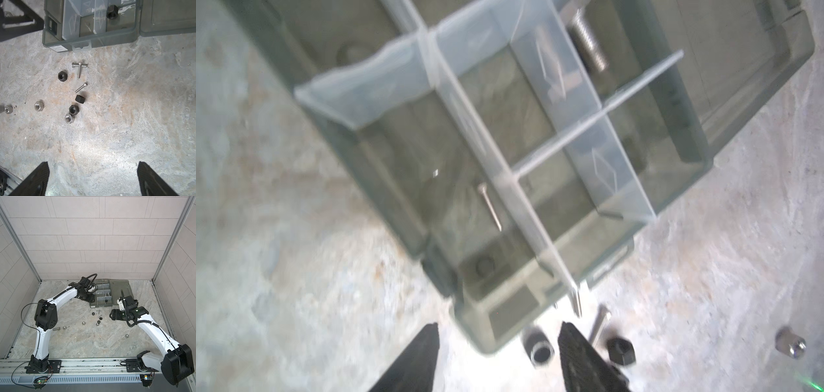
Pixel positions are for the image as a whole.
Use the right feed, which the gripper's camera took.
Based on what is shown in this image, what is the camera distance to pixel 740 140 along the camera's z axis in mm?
216

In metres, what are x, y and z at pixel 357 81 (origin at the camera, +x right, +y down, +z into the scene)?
(-0.063, -0.052, 0.097)

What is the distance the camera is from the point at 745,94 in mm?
211

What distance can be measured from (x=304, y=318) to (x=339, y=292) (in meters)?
0.03

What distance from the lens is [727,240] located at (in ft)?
0.73

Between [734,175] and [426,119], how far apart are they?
0.956ft

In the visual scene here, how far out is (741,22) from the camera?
202 millimetres

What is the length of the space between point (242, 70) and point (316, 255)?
0.347ft

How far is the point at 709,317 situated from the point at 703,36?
251 mm

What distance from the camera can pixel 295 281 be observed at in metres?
0.14

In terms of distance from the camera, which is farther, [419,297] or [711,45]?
[711,45]

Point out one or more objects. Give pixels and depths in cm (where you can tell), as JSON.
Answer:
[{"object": "thin screw", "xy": [489, 205], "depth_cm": 16.1}, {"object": "organizer box", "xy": [372, 180]}]

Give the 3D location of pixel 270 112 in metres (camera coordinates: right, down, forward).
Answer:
(-0.134, -0.052, 0.128)

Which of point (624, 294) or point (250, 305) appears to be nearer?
point (250, 305)

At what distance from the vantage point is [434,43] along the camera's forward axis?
0.10 meters

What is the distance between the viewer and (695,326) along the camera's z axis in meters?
0.22

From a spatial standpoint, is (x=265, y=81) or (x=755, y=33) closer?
(x=265, y=81)

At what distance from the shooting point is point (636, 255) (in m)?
0.20
